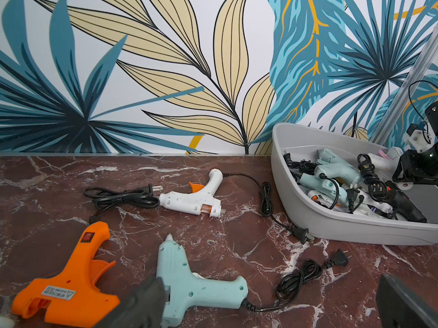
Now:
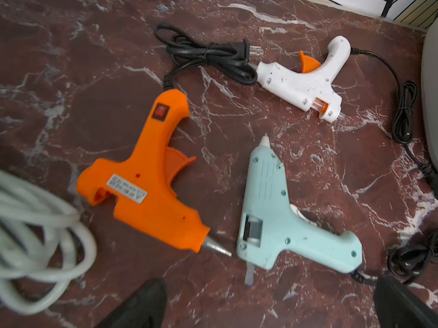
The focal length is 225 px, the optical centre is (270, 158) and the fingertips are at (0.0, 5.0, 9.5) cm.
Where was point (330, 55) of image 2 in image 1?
[210, 180]
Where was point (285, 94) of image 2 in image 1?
[181, 207]
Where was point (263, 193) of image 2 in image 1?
[169, 268]
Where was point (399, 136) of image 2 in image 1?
[264, 213]
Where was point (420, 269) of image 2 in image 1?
[297, 289]
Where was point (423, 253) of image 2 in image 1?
[296, 278]
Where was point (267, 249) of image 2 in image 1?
[175, 304]
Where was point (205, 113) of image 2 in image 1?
[122, 234]
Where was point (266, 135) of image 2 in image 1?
[170, 234]
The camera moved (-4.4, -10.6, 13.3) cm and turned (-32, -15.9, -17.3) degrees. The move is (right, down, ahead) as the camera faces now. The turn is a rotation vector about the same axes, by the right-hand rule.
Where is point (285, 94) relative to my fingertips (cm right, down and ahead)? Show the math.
Same point in image 1: (181, 207)
Lens distortion: small, but non-square pixels can throw off triangulation
Depth ≈ 24.7 cm
Right of the camera ≈ 1.6 cm
Down from the camera ≈ -6.6 cm
From the fingertips = (right, down, depth) − fingertips = (1.6, -6.6, 24.7) − (0.0, 5.0, 9.5) = (1.6, -11.6, 15.2) cm
Between the fingers? no
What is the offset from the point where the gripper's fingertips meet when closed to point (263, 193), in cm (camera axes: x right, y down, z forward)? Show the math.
Same point in image 1: (169, 268)
Lens distortion: small, but non-square pixels can throw off triangulation
Depth ≈ 19.8 cm
Right of the camera ≈ -0.6 cm
Down from the camera ≈ 2.9 cm
From the fingertips = (right, down, depth) − fingertips = (-0.6, 2.9, 19.8) − (0.0, 5.0, 9.5) = (-0.6, -2.1, 10.3) cm
Between the fingers? no
